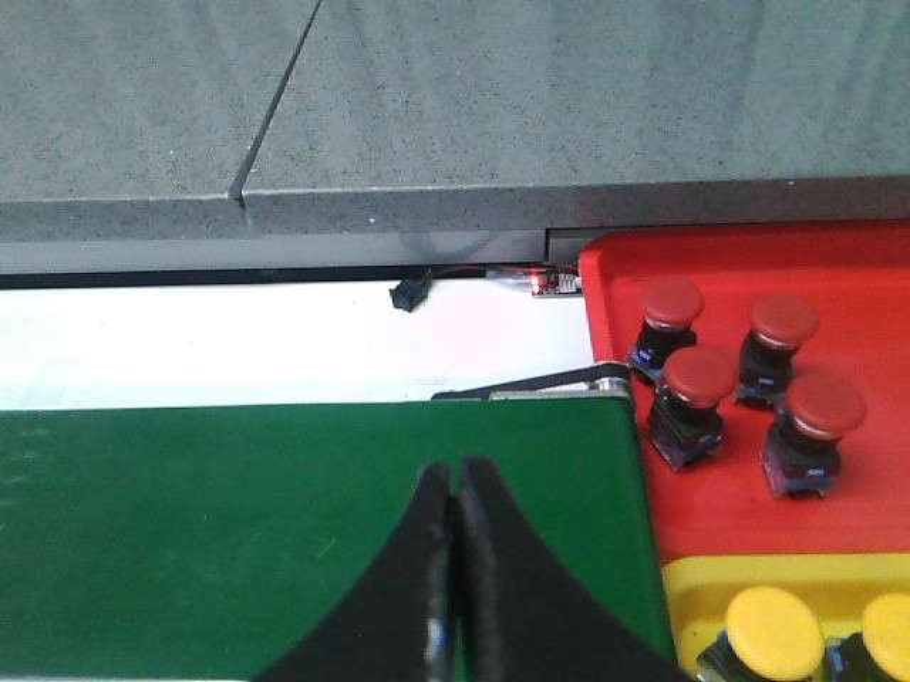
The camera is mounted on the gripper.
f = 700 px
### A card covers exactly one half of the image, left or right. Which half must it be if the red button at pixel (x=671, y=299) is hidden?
right

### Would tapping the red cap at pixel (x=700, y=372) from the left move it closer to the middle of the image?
no

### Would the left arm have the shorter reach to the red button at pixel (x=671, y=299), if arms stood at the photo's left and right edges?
no

